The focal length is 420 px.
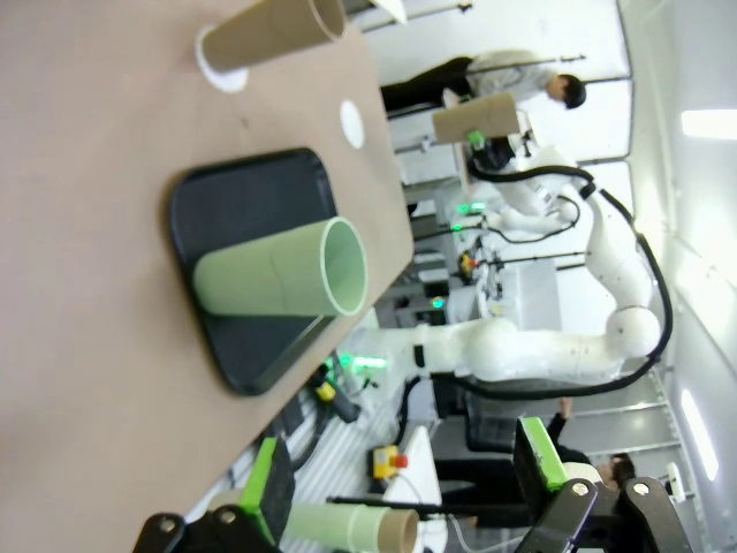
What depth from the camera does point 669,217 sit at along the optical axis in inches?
139.14

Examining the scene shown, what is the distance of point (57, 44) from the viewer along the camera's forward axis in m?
0.24

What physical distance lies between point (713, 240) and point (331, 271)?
362.6 cm

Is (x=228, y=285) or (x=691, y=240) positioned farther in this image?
(x=691, y=240)

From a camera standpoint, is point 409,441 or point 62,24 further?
point 409,441

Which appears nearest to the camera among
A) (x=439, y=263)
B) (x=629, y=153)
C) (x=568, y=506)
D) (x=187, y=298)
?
(x=568, y=506)

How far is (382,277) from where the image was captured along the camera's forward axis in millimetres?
868

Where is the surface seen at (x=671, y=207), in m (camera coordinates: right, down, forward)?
(3.031, -0.760, 3.389)

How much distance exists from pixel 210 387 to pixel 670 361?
14.766ft

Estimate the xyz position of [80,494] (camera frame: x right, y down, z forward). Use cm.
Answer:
(-23.3, 17.0, 25.0)

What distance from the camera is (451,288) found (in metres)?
2.51

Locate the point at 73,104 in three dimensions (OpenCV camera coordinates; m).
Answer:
(-0.254, -0.154, 0.272)

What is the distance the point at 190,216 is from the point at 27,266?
7.42 inches

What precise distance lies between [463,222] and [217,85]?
209.3 cm

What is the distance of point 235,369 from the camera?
447 mm

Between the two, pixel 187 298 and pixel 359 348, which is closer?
pixel 187 298

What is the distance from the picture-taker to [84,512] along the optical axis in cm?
24.9

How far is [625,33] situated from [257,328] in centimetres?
387.6

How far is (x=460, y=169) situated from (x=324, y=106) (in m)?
1.42

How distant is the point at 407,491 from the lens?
1.09 meters

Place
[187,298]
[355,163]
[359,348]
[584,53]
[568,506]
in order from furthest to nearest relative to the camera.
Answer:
[584,53] > [359,348] > [355,163] > [187,298] > [568,506]

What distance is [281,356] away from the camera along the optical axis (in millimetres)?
526

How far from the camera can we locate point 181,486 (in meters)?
0.35
